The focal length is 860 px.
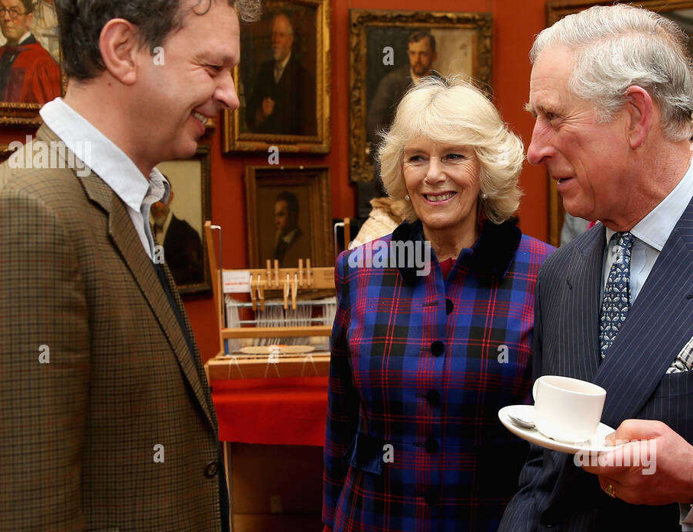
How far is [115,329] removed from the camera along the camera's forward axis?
1.60 meters

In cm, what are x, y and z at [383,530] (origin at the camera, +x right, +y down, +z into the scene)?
(11, 80, 258)

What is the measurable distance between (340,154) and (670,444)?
7.20 metres

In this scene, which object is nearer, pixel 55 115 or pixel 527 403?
pixel 55 115

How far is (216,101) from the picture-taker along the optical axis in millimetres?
1864

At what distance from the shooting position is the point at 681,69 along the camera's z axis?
208 cm

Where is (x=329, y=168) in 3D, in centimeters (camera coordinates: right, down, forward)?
(-17, -95, 846)

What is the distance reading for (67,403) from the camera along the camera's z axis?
151cm

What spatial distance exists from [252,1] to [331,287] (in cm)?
301

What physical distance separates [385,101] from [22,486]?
741 cm

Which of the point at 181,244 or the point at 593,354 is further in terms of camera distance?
the point at 181,244

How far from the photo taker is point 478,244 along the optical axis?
109 inches

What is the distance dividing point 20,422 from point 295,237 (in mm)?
6685

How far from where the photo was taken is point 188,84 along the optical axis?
1.78 metres

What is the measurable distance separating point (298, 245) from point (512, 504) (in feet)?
20.0

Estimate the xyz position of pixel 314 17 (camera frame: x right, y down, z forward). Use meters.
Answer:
(-0.30, -2.37, 8.26)

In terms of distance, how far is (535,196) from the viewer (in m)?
8.74

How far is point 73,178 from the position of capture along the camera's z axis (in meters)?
1.64

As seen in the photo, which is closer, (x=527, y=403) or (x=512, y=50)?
(x=527, y=403)

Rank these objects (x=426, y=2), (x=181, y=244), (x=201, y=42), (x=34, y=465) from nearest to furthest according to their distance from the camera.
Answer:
(x=34, y=465) → (x=201, y=42) → (x=181, y=244) → (x=426, y=2)

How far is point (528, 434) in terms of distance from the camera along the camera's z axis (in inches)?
65.4

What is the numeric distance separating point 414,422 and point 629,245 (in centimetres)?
88

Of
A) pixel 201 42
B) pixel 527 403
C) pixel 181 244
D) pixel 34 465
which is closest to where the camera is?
pixel 34 465
